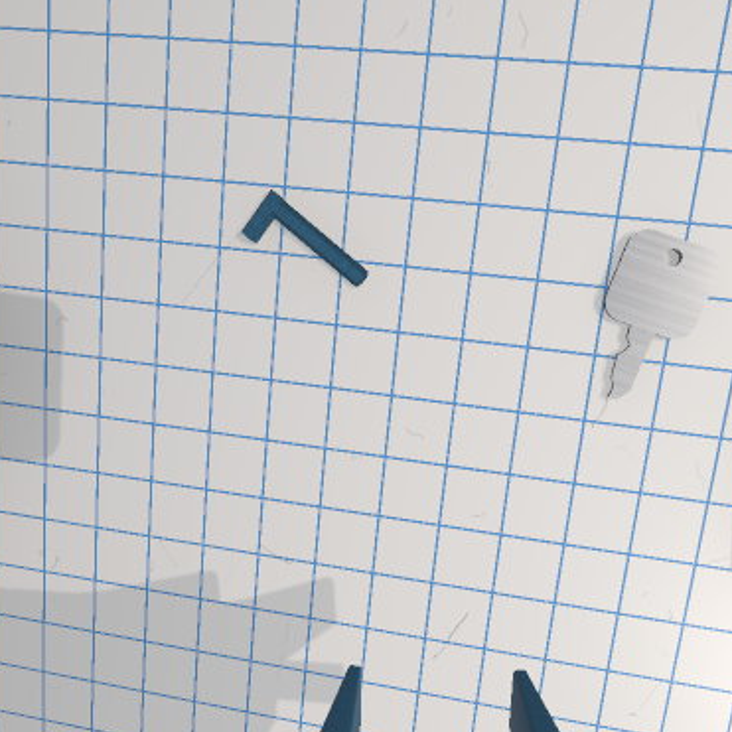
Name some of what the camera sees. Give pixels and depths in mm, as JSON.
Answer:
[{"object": "hex key", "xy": [304, 233], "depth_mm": 177}]

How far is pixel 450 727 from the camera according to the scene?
0.602 feet

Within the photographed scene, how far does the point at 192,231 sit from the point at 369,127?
54 millimetres

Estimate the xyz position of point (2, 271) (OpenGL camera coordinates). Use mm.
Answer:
(-102, 26, -201)

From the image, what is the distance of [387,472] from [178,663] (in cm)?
8.9

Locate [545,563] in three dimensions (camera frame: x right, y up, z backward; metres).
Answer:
(0.048, -0.053, -0.175)

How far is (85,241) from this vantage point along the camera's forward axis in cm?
19.5

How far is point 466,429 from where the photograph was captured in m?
0.177

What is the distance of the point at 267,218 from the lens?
0.589 feet

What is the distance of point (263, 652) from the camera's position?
7.62 inches

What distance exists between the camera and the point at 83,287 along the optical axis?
196 millimetres

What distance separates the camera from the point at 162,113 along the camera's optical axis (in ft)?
0.615

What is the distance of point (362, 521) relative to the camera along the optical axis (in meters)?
0.184
